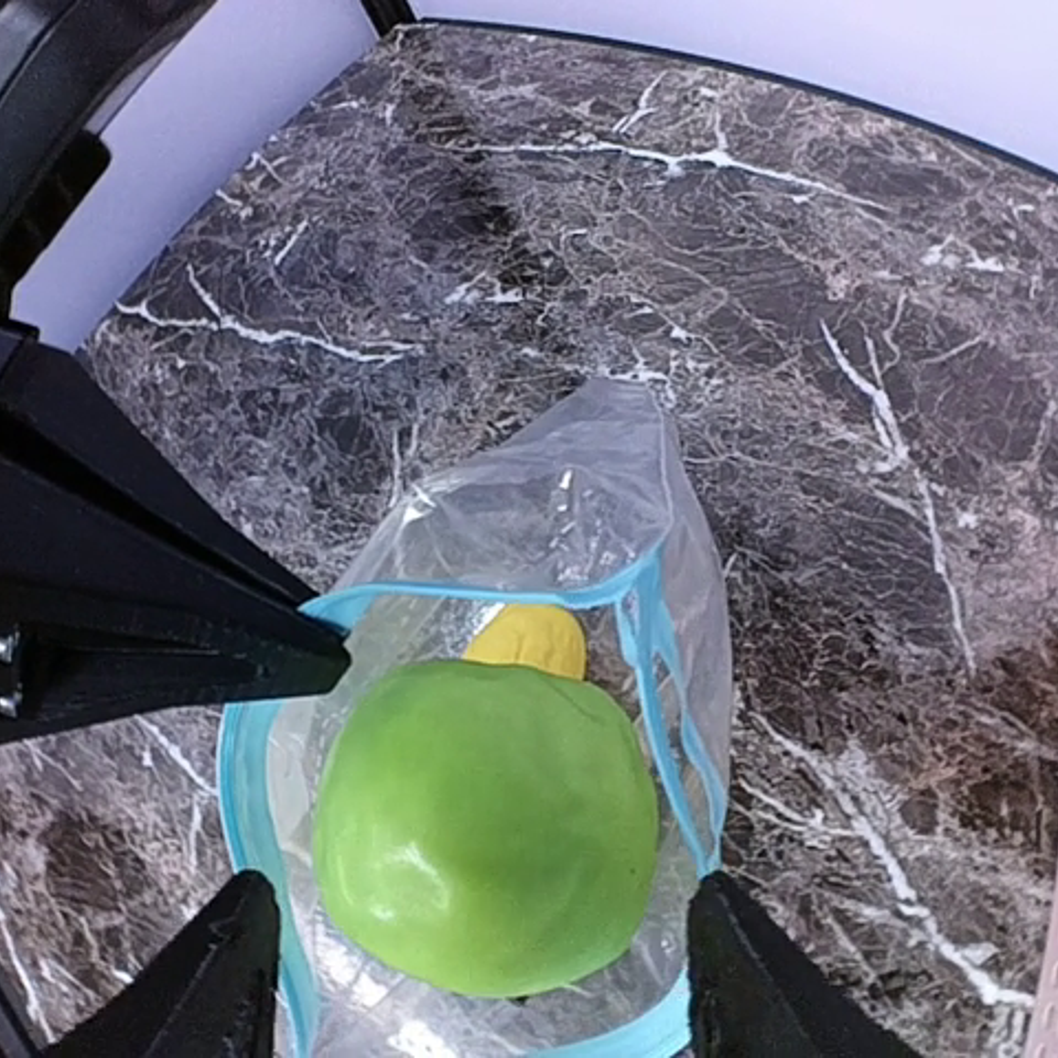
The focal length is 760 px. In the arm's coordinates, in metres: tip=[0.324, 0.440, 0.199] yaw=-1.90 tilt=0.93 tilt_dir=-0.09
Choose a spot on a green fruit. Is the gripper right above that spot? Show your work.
Green fruit: at (486, 843)
Spot straight below the gripper: (547, 900)
Gap right in the picture ≈ -0.009 m
Gap up in the picture ≈ 0.012 m
Picture right, in the arm's axes = (cos(yaw), sin(yaw)) = (cos(-1.90), sin(-1.90)) = (-0.323, -0.946)
Picture up, in the arm's axes = (-sin(yaw), cos(yaw)) = (0.946, -0.323)
Move = gap right * picture right + gap up * picture up = -0.009 * (-0.323, -0.946) + 0.012 * (0.946, -0.323) = (0.014, 0.005) m
Goal = tip + move = (0.324, 0.440) + (0.014, 0.005) = (0.338, 0.445) m
Length of the move = sqrt(0.014^2 + 0.005^2) = 0.015 m
Lined up (within 0.02 m)? 0.015 < 0.02, so yes
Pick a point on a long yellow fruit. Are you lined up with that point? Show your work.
Long yellow fruit: at (538, 638)
Spot straight below the gripper: (547, 900)
Gap right in the picture ≈ -0.022 m
Gap up in the picture ≈ 0.081 m
Picture right, in the arm's axes = (cos(yaw), sin(yaw)) = (cos(-1.90), sin(-1.90)) = (-0.323, -0.946)
Picture up, in the arm's axes = (-sin(yaw), cos(yaw)) = (0.946, -0.323)
Move = gap right * picture right + gap up * picture up = -0.022 * (-0.323, -0.946) + 0.081 * (0.946, -0.323) = (0.084, -0.005) m
Goal = tip + move = (0.324, 0.440) + (0.084, -0.005) = (0.408, 0.435) m
Length of the move = sqrt(0.084^2 + (-0.005)^2) = 0.084 m
Lined up (within 0.02 m)? 0.084 >= 0.02, so no
